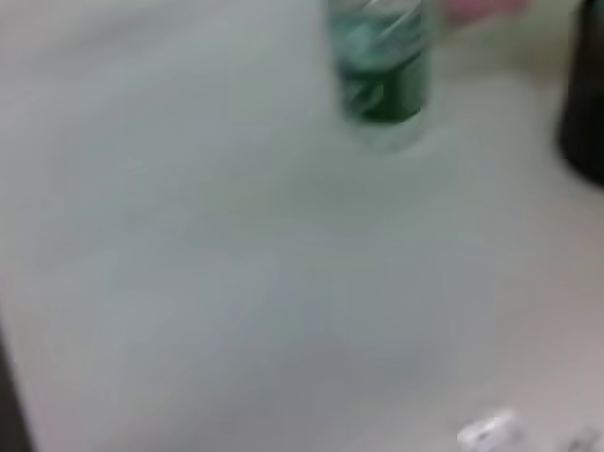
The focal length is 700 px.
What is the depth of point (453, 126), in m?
0.475
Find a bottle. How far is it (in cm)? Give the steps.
Position in the image: (377, 19)
Opposite edges: (329, 26), (424, 21)
Size in the image = √((424 - 329)² + (26 - 21)²) = 95 px
Physical size ≈ 5.5 cm
Depth = focal length · physical size / size in the image = 700 · 5.5 / 95 = 40.5 cm
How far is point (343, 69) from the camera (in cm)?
42.6
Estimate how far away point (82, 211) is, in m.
0.483
